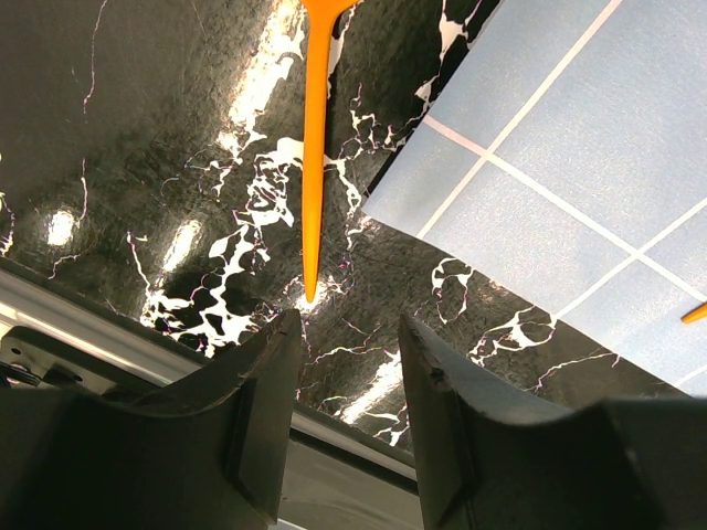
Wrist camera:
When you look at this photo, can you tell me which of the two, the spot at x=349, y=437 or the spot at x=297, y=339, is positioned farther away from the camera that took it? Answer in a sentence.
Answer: Of the spot at x=349, y=437 and the spot at x=297, y=339, the one with the larger depth is the spot at x=349, y=437.
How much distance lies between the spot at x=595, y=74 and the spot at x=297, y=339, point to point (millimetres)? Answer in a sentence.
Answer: Measured point to point, the spot at x=595, y=74 and the spot at x=297, y=339 are 138 mm apart.
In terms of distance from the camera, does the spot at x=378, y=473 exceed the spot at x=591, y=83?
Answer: yes
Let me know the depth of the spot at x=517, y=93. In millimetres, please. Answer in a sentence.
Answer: Along the camera's viewing axis, the spot at x=517, y=93 is 151 mm out.
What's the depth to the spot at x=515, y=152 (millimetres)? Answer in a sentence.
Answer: The spot at x=515, y=152 has a depth from the camera of 164 mm.
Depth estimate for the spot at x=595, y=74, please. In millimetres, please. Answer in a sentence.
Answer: The distance between the camera and the spot at x=595, y=74 comes out to 145 mm.
